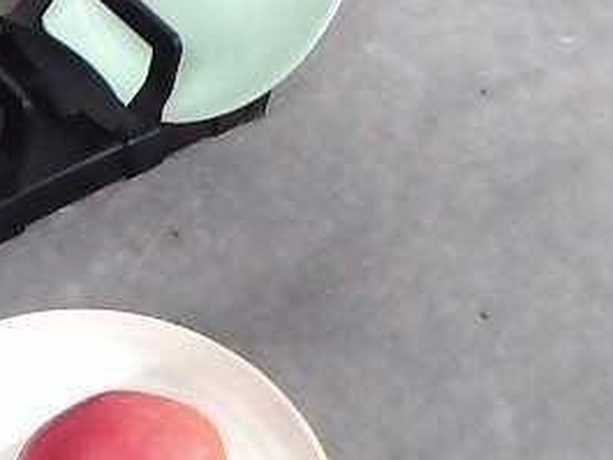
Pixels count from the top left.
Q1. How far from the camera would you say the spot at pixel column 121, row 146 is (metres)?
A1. 0.542 metres

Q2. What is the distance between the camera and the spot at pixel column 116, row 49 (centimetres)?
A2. 57.3 centimetres

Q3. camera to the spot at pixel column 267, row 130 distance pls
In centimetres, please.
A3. 61.4 centimetres

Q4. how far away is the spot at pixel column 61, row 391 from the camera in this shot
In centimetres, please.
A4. 45.6 centimetres

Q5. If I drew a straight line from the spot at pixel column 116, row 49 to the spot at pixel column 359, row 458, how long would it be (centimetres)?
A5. 25.7 centimetres

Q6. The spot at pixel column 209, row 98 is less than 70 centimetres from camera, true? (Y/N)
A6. Y

